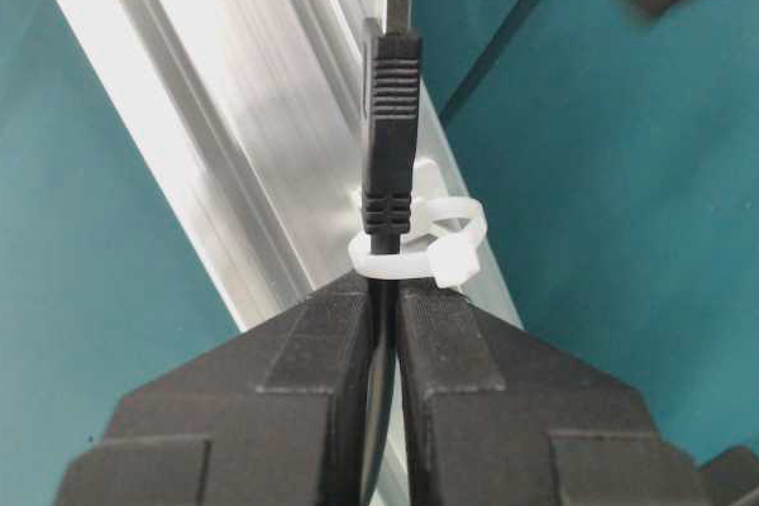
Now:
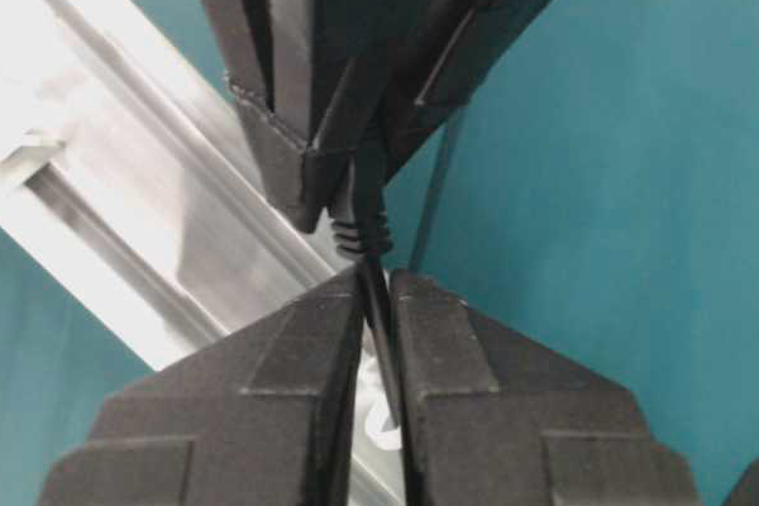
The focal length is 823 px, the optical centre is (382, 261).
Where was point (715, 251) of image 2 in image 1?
out of view
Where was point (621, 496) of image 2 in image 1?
on the gripper
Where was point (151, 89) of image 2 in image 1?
out of view
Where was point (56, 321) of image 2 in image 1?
[19, 8]
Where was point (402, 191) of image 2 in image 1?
[478, 6]
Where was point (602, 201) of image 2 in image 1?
[699, 107]
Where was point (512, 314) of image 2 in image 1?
[546, 197]
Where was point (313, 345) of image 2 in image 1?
on the gripper
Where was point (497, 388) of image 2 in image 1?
on the gripper
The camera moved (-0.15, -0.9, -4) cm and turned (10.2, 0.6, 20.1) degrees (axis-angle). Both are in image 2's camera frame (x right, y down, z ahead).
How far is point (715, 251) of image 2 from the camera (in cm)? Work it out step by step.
Same point in image 1: out of view, so can't triangulate
Estimated depth ≈ 27.7 cm
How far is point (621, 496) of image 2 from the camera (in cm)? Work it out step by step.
Same point in image 1: it moves with the camera, so can't triangulate
Estimated depth ≈ 7.8 cm
